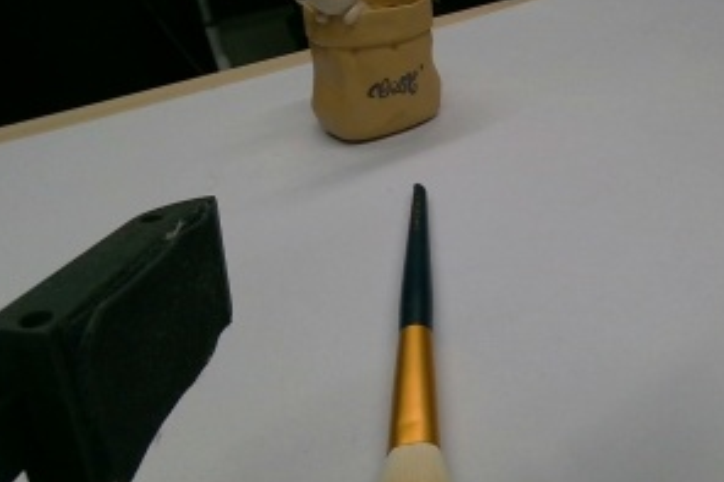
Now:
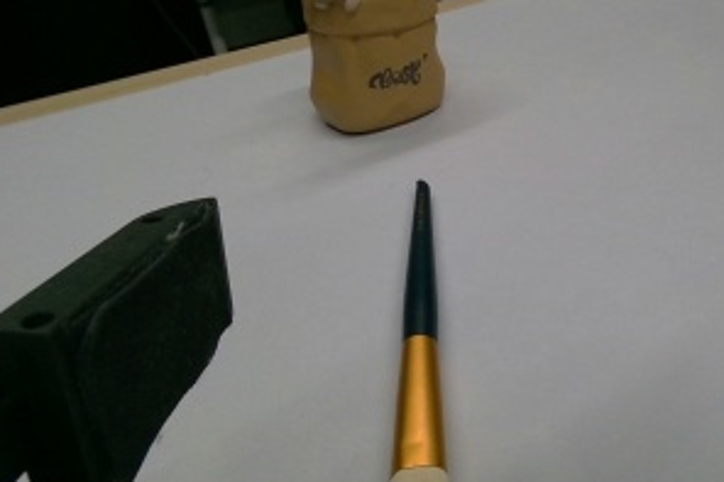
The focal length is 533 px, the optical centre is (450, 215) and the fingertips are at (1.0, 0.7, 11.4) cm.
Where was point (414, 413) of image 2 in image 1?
[409, 396]
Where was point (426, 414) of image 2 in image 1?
[422, 396]
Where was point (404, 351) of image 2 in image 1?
[400, 341]
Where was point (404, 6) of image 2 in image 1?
[401, 19]
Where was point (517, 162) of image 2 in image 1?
[511, 166]
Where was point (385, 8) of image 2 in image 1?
[382, 22]
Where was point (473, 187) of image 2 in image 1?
[468, 189]
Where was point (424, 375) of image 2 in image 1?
[419, 361]
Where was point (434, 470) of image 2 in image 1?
[428, 446]
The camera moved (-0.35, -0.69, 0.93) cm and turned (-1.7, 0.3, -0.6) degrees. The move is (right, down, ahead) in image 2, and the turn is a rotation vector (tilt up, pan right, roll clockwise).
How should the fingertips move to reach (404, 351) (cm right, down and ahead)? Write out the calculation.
Same point in image 1: (400, 341)
Lens distortion: small
With the camera's turn undone = (400, 341) rotated by (1.7, -0.3, 0.6) degrees = (396, 324)
Disparity in y = 324 - 351 = -27 px
Pixels from centre = 324 - 215 = 109 px
Depth = (focal length * move down - pixels from centre * move ahead) / disparity = (533 * (-0.69) - 109 * 0.93) / (-27) = (-367.77 - 101.37) / (-27) = -469.14 / (-27) = 17.4 cm
Right of the camera = (x - centre x) * depth / focal length = (404 - 450) * 17.4 / 533 = -1.5 cm
Down from the camera = (y - centre y) * depth / focal length = (351 - 215) * 17.4 / 533 = 4.4 cm
Offset = (right, down, depth) - fingertips = (-1.5, 4.4, 17.4) - (1.0, 0.7, 11.4) = (-2.5, 3.7, 6.0) cm
Between the fingers? no
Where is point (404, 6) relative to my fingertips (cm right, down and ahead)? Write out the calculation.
Same point in image 1: (401, 19)
Lens distortion: small
With the camera's turn undone = (401, 19) rotated by (1.7, -0.3, 0.6) degrees = (400, 0)
Disparity in y = 0 - 6 = -6 px, too small to triangulate
Estimated depth ≈ 28.8 cm
Right of the camera = (x - centre x) * depth / focal length = (404 - 450) * 28.8 / 533 = -2.5 cm
Down from the camera = (y - centre y) * depth / focal length = (6 - 215) * 28.8 / 533 = -11.3 cm
Offset = (right, down, depth) - fingertips = (-2.5, -11.3, 28.8) - (1.0, 0.7, 11.4) = (-3.5, -12.0, 17.4) cm
Between the fingers? no
